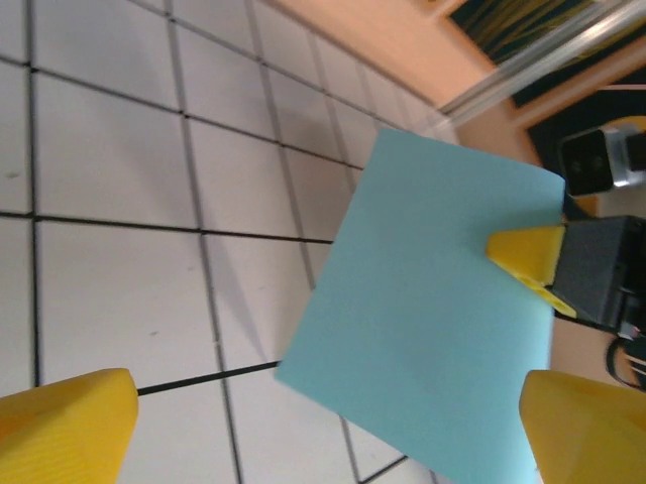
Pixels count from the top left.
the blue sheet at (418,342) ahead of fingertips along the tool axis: 11.4 cm
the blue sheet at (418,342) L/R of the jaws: right
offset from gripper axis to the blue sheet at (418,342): right 5.4 cm, then down 8.2 cm
